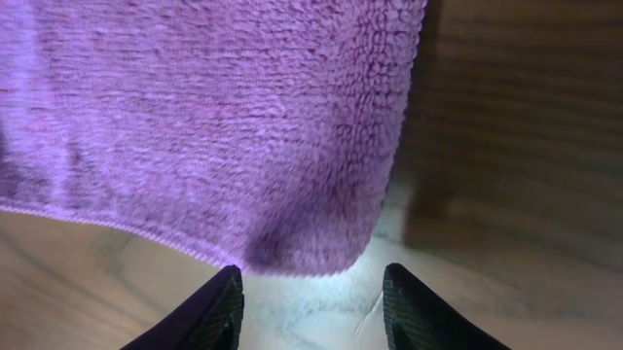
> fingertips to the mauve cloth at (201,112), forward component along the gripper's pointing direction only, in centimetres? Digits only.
4.0
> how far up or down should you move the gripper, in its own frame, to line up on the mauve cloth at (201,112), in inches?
up by 1.7
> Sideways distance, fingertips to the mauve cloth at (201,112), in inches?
left by 1.5
